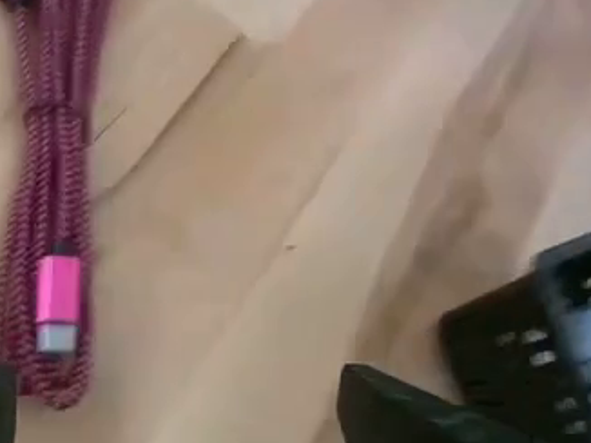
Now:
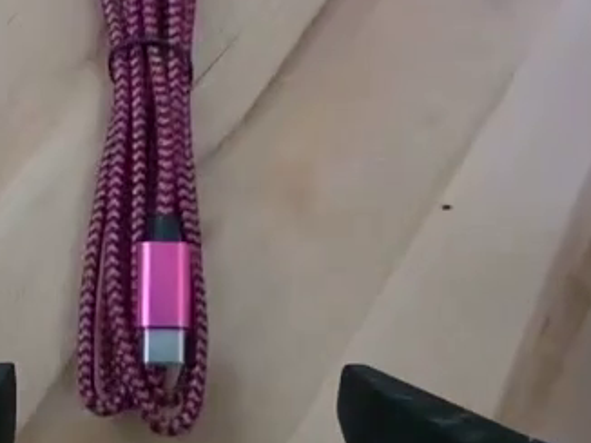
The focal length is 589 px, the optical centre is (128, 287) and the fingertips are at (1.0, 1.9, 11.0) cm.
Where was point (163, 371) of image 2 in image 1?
[59, 360]
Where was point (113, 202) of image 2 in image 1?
[23, 225]
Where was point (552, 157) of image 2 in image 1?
[370, 214]
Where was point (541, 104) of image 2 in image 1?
[362, 174]
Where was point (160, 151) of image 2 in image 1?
[62, 188]
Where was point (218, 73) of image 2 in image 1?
[111, 135]
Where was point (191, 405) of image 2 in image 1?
[78, 385]
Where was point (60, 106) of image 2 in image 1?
out of view
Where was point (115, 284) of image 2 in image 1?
[21, 288]
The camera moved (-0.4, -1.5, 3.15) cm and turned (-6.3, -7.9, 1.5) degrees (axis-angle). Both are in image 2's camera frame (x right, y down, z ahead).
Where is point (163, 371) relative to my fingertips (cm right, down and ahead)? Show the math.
Match in image 1: (59, 360)
Lens distortion: small
Corrected for the turn = (59, 360) rotated by (6.3, 7.9, -1.5) degrees = (142, 295)
Shift in y = 295 - 371 = -76 px
Pixels from centre = 295 - 287 = 8 px
Depth = (focal length × move down - pixels from centre × move ahead) / shift = (589 × (-1.5) - 8 × 3.15) / (-76) = (-883.5 - 25.2) / (-76) = -908.7 / (-76) = 12.0 cm
Right of the camera = (x - centre x) × depth / focal length = (163 - 128) × 12.0 / 589 = 0.7 cm
Down from the camera = (y - centre y) × depth / focal length = (371 - 287) × 12.0 / 589 = 1.7 cm
Offset = (right, down, depth) - fingertips = (0.7, 1.7, 12.0) - (1.0, 1.9, 11.0) = (-0.3, -0.2, 1.0) cm
Between the fingers? maybe
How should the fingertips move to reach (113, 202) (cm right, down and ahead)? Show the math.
Match in image 1: (23, 225)
Lens distortion: small
Corrected for the turn = (23, 225) rotated by (6.3, 7.9, -1.5) degrees = (102, 162)
Shift in y = 162 - 202 = -40 px
Pixels from centre = 162 - 287 = -125 px
Depth = (focal length × move down - pixels from centre × move ahead) / shift = (589 × (-1.5) - (-125) × 3.15) / (-40) = (-883.5 - (-393.75)) / (-40) = -489.75 / (-40) = 12.2 cm
Right of the camera = (x - centre x) × depth / focal length = (113 - 128) × 12.2 / 589 = -0.3 cm
Down from the camera = (y - centre y) × depth / focal length = (202 - 287) × 12.2 / 589 = -1.8 cm
Offset = (right, down, depth) - fingertips = (-0.3, -1.8, 12.2) - (1.0, 1.9, 11.0) = (-1.3, -3.7, 1.2) cm
Between the fingers? no
